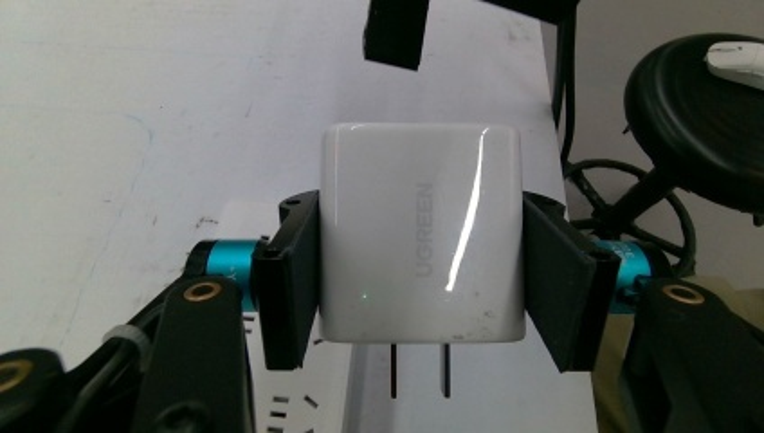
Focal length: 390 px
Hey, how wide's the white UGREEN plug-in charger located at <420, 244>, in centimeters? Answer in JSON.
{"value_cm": 4.5}
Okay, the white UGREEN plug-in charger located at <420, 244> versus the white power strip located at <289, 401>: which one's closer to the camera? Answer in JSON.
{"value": "white UGREEN plug-in charger"}
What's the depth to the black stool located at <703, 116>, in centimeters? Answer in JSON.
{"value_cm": 53.4}
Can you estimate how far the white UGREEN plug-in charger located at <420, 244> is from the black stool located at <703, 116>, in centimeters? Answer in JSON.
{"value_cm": 64.2}
